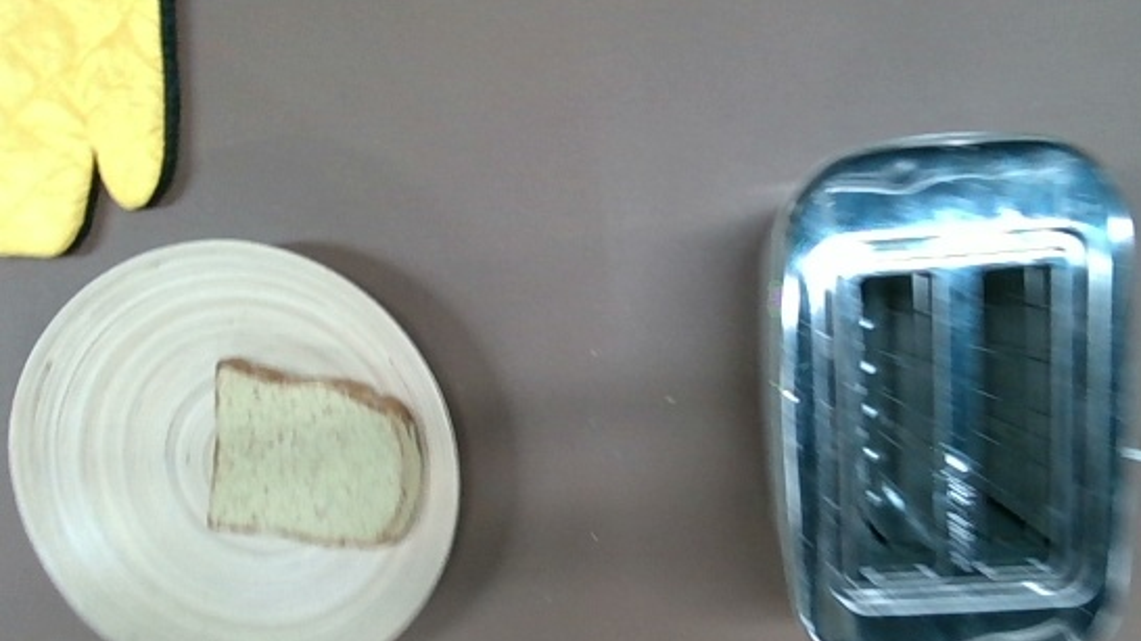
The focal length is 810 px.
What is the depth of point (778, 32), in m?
0.511
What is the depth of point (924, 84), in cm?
51.1
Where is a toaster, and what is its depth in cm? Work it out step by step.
Pixel: (953, 435)
Endpoints: (766, 406), (1126, 415)
Apparent span = √((1126 - 766)² + (415 - 406)²) = 360 px
Actual span ≈ 16.2 cm
Depth = focal length · actual span / apparent span = 810 · 16.2 / 360 = 36.5 cm
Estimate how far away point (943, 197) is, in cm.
34.5
